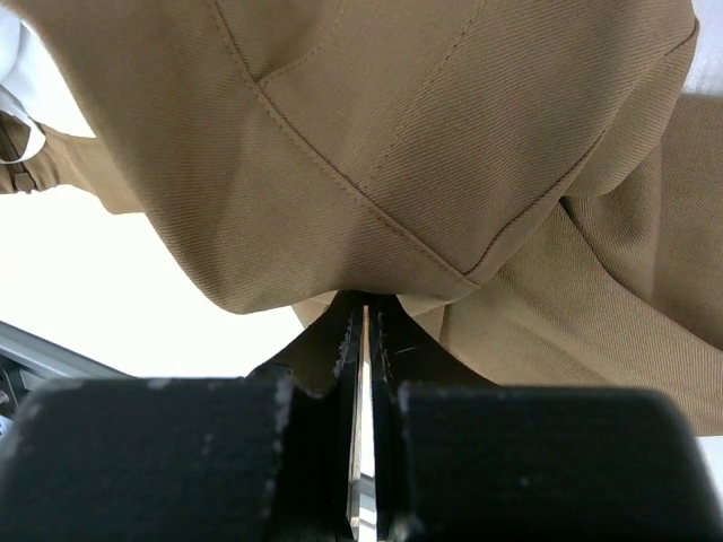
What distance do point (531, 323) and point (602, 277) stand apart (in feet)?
0.10

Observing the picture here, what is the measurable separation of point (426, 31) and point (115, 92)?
7.7 centimetres

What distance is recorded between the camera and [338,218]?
0.12 meters

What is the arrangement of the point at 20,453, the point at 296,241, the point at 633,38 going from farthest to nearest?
the point at 296,241 → the point at 633,38 → the point at 20,453

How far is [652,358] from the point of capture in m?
0.15

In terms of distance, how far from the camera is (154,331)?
298 millimetres

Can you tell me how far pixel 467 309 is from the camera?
0.598 feet

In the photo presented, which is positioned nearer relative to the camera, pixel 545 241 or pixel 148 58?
pixel 148 58

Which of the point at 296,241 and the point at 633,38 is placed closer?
the point at 633,38

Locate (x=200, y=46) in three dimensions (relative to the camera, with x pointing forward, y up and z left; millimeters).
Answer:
(113, 53, 44)

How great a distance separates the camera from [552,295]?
158 mm

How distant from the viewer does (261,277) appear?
13.1 centimetres

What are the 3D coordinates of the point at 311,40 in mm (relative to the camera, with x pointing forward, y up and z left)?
(122, 59, 16)

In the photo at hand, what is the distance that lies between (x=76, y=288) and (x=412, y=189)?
29.8 cm

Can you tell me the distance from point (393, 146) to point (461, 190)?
0.88 inches

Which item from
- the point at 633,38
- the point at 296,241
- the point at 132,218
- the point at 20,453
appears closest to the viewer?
the point at 20,453

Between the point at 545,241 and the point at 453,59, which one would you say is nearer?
the point at 453,59

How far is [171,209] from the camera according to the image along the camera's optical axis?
119 mm

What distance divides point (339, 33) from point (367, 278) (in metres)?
0.07

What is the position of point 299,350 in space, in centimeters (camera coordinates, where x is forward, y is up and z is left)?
(8.9, -1.9, 1.4)

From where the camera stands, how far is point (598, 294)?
15.1cm

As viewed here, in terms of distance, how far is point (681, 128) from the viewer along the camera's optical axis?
13.3 cm

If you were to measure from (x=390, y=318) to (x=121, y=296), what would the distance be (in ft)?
0.84
